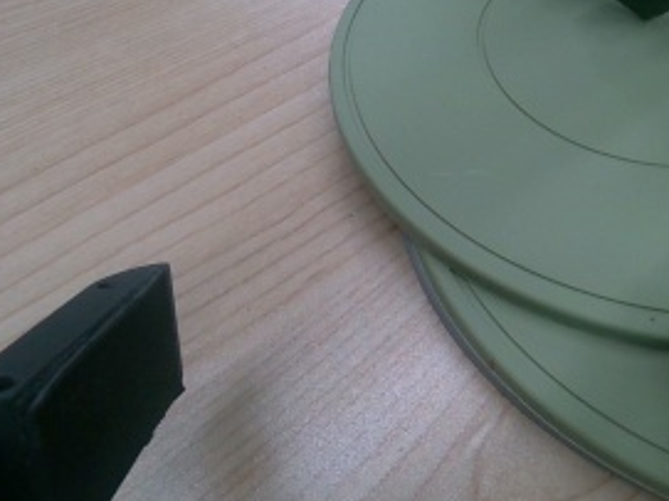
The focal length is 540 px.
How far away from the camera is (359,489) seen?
0.10 metres

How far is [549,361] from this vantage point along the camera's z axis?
9.8cm

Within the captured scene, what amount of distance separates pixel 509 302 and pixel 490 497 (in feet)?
0.12

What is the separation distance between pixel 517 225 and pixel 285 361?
57mm

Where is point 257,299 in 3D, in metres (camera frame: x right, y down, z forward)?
(-0.017, 0.011, 0.126)

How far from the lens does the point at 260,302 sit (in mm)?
125

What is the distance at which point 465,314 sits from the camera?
106mm

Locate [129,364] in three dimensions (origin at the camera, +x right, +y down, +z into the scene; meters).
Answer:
(-0.028, 0.016, 0.077)

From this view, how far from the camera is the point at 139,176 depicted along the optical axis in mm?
149

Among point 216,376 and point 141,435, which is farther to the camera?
point 216,376

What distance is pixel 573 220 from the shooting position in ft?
0.35

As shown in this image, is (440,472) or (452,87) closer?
(440,472)

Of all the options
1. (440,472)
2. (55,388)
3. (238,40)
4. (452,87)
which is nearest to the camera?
(55,388)

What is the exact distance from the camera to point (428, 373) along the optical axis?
0.366 feet

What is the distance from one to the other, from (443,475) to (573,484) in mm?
24

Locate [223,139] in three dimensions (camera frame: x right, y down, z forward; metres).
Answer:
(-0.031, -0.031, 0.153)

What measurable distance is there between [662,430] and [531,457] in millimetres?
24

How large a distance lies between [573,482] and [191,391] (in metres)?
0.08

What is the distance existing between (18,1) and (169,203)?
117mm

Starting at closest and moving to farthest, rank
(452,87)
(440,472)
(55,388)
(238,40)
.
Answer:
1. (55,388)
2. (440,472)
3. (452,87)
4. (238,40)

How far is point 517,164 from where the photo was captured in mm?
116

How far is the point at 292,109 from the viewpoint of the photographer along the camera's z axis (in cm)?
15.5

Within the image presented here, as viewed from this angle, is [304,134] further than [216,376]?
Yes
